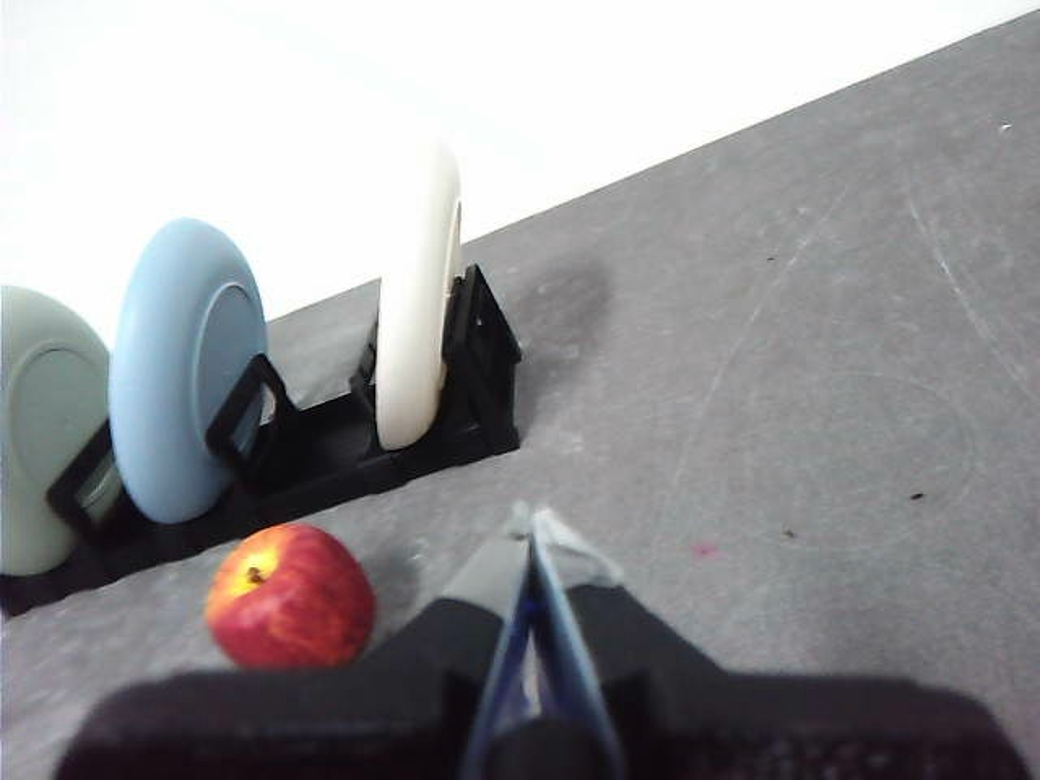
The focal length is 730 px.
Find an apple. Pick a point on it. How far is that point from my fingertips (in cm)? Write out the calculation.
Where the fingertips would meet: at (532, 529), depth ~ 13.4 cm
Apple: at (290, 597), depth ~ 32.2 cm
Ahead = object depth - fingertip depth = 32.2 - 13.4 = 18.8 cm
Right of the fingertips ~ -10.6 cm
Down from the fingertips ~ 6.6 cm
Total distance = sqrt(ahead**2 + right**2 + down**2) = sqrt(18.8**2 + (-10.6)**2 + 6.6**2) = 22.6 cm
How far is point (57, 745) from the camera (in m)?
0.39
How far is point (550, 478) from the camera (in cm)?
41.2
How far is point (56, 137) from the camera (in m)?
0.74
